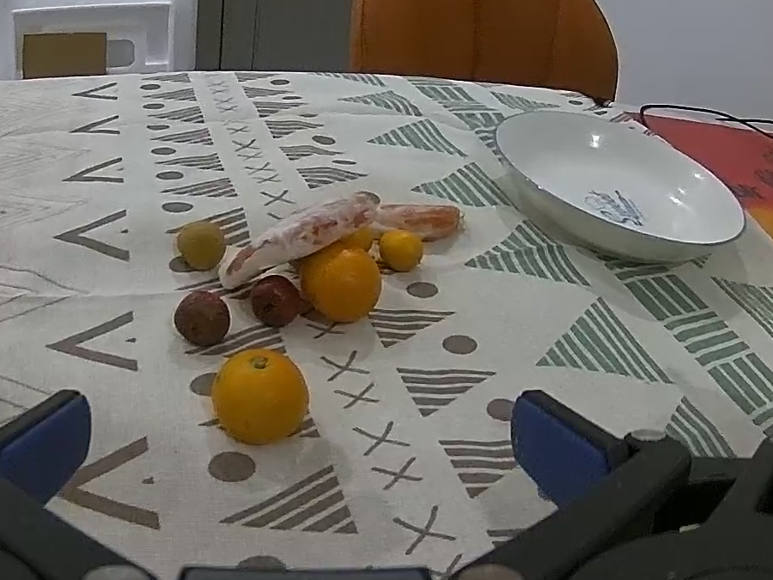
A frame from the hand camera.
the orange near (259, 393) width, estimated: 4 centimeters
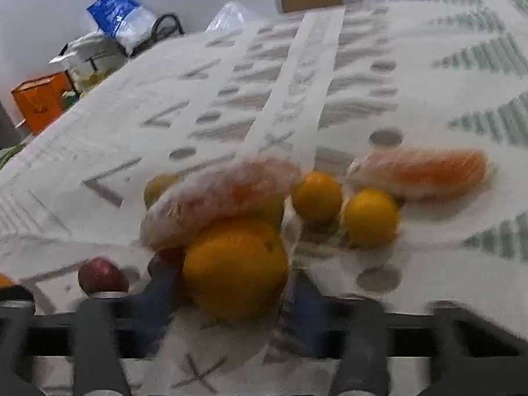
the peeled pomelo segment near (236, 189) width, estimated: 2 centimeters
